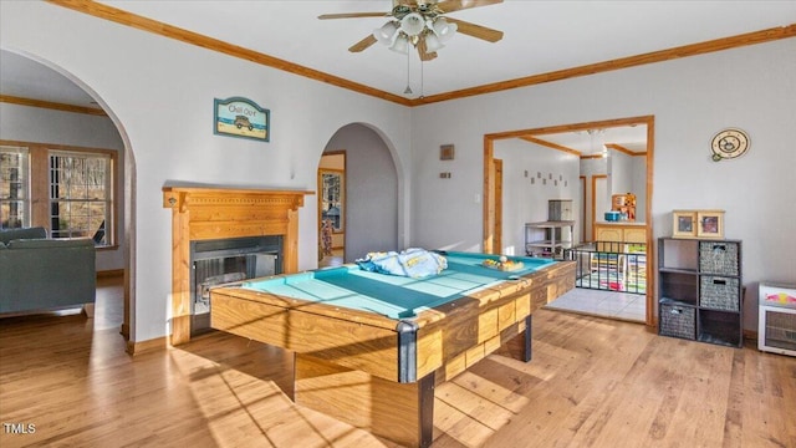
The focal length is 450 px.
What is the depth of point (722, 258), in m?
3.844
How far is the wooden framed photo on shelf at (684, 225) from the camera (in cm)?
407.4
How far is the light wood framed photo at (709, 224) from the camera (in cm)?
397.1
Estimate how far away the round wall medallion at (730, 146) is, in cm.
397.7
